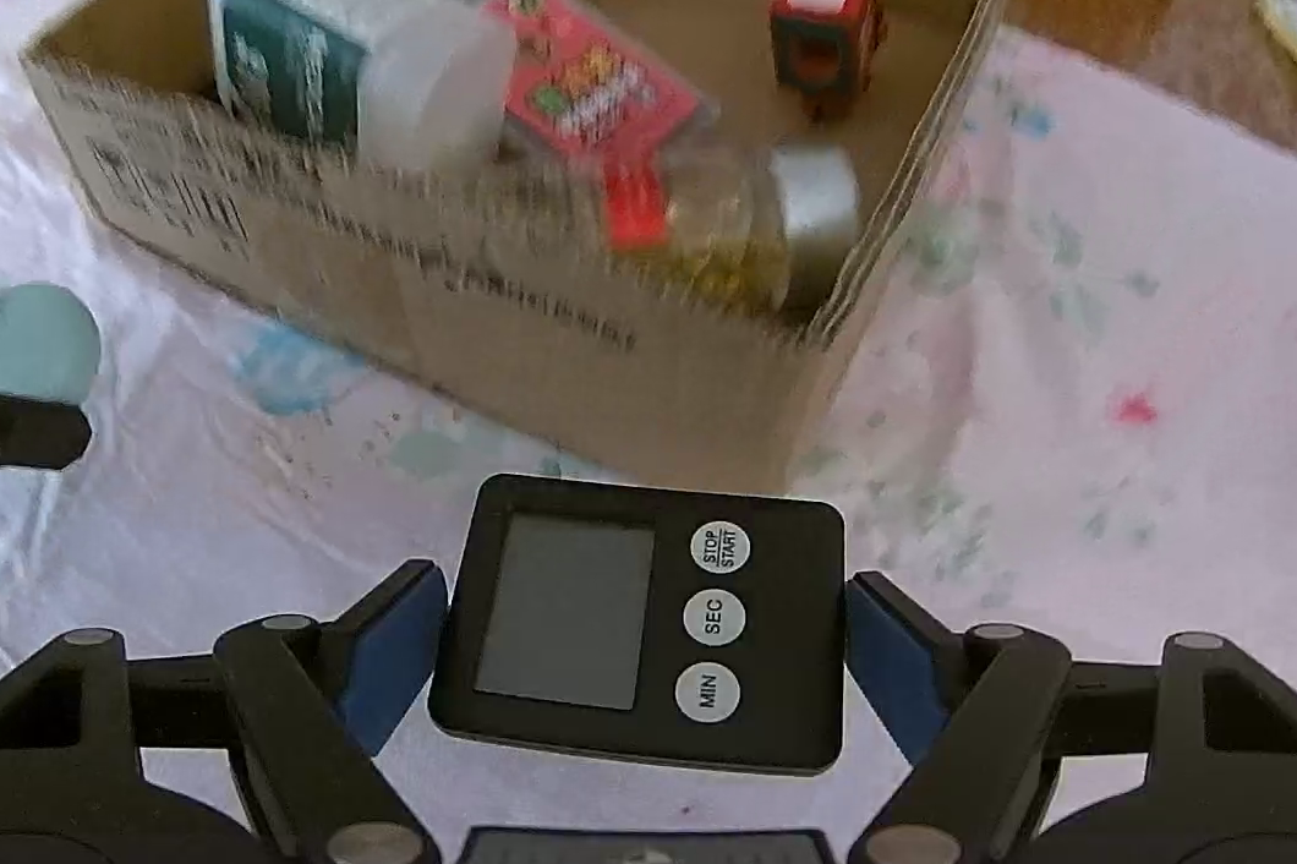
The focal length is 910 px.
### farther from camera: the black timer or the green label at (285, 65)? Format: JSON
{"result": "green label"}

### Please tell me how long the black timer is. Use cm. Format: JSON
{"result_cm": 5.4}

